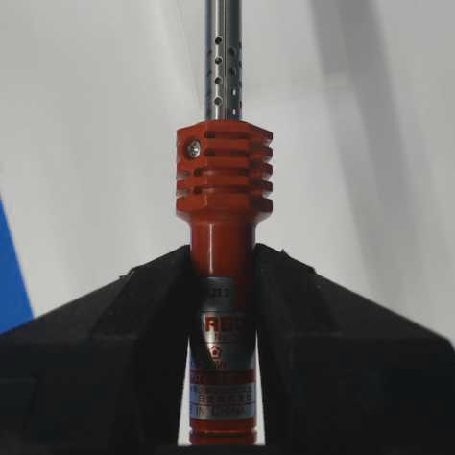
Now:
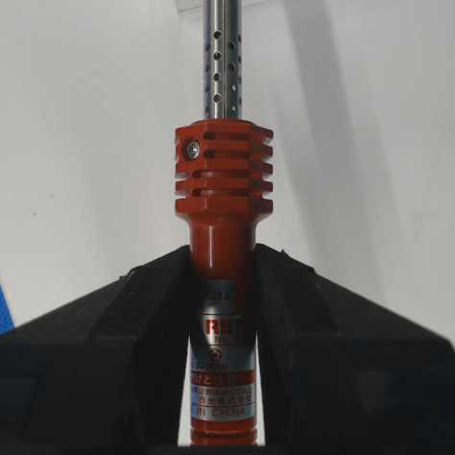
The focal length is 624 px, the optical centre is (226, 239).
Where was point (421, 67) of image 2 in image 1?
[404, 147]
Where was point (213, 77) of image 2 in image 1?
moved
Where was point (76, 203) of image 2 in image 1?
[105, 254]
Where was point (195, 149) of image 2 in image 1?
moved
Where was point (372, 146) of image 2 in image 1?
[363, 212]
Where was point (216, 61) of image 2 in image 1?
moved
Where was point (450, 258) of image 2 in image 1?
[431, 311]
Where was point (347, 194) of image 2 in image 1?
[341, 253]
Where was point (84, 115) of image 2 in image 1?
[117, 180]
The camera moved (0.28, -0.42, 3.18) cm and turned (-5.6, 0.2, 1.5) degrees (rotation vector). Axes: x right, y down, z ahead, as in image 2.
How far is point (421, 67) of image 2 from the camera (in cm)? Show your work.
In image 1: (404, 147)
Lens distortion: small
Without the rotation = (404, 147) rotated by (5.6, -0.2, -1.5) degrees = (402, 79)
Disparity in x = 402 - 421 = -19 px
Pixels from centre = 402 - 226 = 176 px
Depth = (focal length · move right - pixels from centre · move ahead) / disparity = (624 · 0.28 - 176 · 3.18) / (-19) = (174.72 - 559.68) / (-19) = -384.96 / (-19) = 20.3 cm
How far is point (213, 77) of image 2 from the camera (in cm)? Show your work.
In image 1: it moved, so can't triangulate
Depth ≈ 15.3 cm
